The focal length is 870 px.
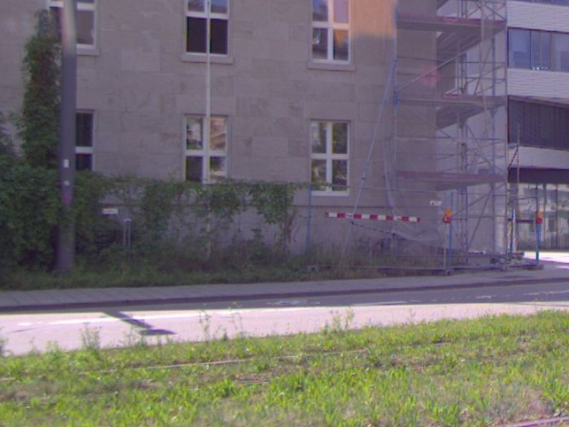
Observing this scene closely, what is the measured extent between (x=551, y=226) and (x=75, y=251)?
36904mm

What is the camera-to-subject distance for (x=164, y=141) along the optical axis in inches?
930

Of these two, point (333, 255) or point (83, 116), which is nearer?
point (333, 255)

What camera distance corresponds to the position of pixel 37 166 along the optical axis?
61.3 ft

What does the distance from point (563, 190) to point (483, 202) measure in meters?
30.3

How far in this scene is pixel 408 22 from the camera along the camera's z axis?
23.2 metres

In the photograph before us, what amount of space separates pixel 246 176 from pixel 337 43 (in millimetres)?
8297

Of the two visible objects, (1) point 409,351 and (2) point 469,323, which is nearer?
(1) point 409,351

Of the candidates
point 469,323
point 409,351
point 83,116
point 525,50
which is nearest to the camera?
point 409,351

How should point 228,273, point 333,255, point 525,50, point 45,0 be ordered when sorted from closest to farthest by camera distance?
point 228,273, point 333,255, point 45,0, point 525,50

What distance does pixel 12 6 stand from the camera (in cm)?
2327

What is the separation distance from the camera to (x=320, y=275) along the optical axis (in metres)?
20.1

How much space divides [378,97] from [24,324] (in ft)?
43.9

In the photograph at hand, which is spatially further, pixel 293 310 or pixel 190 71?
pixel 190 71

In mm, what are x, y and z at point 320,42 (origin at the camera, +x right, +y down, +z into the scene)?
(1290, -5600, 30063)

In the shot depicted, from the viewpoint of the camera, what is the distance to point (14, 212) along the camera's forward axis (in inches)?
722

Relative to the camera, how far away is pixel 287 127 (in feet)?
78.6

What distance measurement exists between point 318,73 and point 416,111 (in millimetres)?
2885

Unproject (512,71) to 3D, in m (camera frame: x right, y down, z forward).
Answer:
(12.60, -7.58, 46.91)

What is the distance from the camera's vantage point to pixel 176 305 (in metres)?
15.4

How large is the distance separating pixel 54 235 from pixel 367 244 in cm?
865

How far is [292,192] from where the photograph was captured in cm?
2380

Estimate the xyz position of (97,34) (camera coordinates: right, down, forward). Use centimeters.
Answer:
(-453, -436, 2346)
